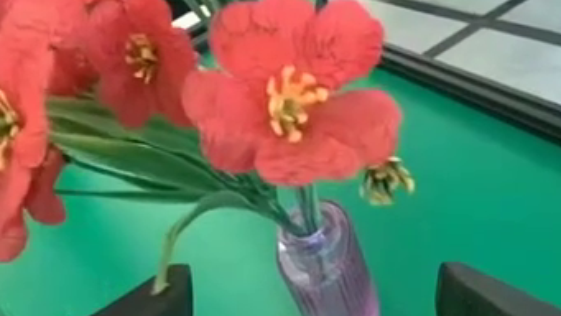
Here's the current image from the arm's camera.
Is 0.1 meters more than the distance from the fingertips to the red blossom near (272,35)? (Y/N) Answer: Y
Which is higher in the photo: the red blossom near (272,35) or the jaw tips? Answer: the red blossom near (272,35)
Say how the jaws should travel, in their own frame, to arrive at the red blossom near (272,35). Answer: left: 0.008 meters / up: 0.048 meters / forward: 0.033 meters
